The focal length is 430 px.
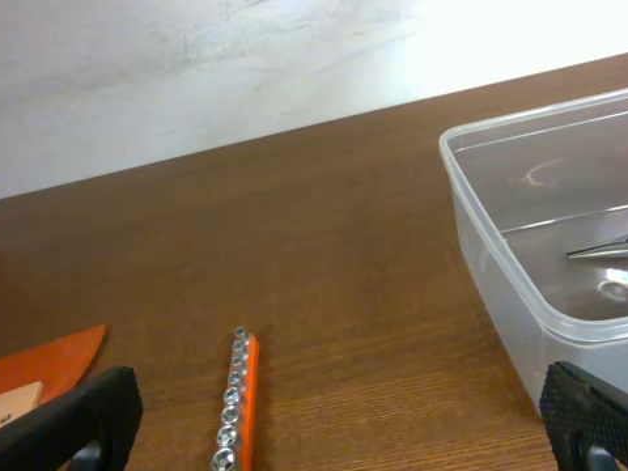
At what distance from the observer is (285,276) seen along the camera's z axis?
37.4 cm

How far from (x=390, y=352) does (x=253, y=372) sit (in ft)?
0.312

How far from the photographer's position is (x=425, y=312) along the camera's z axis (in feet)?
0.998

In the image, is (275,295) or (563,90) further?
(563,90)

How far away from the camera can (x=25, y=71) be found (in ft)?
1.918

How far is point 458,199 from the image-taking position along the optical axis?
0.267 m

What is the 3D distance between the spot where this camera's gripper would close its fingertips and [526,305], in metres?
0.115

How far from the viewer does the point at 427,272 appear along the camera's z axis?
1.098 feet

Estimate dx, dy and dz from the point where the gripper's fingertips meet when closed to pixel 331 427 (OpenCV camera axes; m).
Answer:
(0.005, 0.082, 0.160)

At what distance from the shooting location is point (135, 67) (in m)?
0.584

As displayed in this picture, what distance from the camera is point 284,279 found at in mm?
371

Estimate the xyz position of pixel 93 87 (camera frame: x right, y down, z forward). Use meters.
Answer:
(-0.299, -0.202, 0.598)

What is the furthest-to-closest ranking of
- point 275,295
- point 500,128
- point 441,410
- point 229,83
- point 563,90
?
1. point 229,83
2. point 563,90
3. point 275,295
4. point 500,128
5. point 441,410

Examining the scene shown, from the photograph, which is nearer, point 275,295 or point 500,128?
point 500,128

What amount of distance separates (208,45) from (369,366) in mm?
476

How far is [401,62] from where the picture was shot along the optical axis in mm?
573

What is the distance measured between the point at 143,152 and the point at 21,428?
63.9 centimetres

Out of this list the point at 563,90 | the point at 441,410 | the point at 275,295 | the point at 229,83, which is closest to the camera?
the point at 441,410

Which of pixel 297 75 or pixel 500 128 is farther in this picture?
pixel 297 75

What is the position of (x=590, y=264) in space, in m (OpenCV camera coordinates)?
(0.203, 0.022, 0.295)

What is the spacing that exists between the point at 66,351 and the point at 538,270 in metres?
0.385

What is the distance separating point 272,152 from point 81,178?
0.317 m

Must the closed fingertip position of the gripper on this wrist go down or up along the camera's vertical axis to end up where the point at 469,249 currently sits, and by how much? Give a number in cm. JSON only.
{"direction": "up", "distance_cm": 2.4}

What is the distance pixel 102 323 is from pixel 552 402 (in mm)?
386

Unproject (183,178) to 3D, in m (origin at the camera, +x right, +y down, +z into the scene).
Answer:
(-0.173, -0.076, 0.585)

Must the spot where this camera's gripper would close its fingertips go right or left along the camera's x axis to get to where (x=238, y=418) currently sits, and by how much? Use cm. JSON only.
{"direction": "left", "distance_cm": 5.2}

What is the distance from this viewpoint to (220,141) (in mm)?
644
